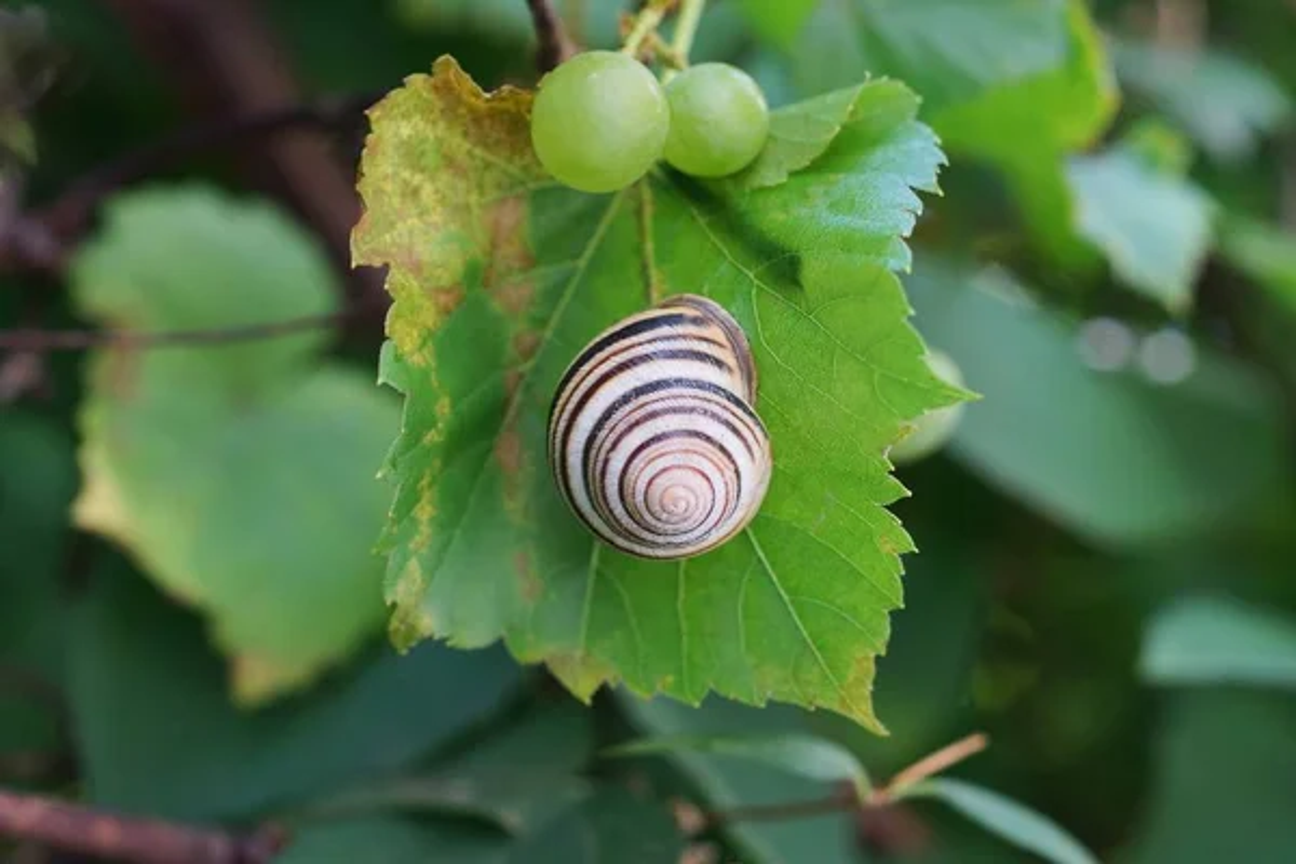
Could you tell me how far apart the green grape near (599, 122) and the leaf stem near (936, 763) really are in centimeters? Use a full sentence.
In the real scene, the green grape near (599, 122) and the leaf stem near (936, 763) are separated by 8.6 cm, point to point.
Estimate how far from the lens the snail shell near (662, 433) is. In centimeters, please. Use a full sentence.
The camera is separated from the snail shell near (662, 433) by 16.7 cm.
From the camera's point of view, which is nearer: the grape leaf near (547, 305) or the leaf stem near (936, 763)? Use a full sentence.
Of the grape leaf near (547, 305) and the leaf stem near (936, 763), the camera is closer to the grape leaf.
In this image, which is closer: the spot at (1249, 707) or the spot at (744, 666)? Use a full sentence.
Of the spot at (744, 666) and the spot at (1249, 707), the one nearer the lens is the spot at (744, 666).
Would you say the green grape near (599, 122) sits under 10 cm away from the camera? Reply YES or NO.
NO
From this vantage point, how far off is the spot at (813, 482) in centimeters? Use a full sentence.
Along the camera's viewing axis, the spot at (813, 482) is 17.0 cm out.
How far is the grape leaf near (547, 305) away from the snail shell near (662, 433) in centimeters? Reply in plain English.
Straight-line distance, the grape leaf near (547, 305) to the snail shell near (662, 433): 2.2 cm.
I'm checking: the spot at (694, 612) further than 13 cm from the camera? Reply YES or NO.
YES
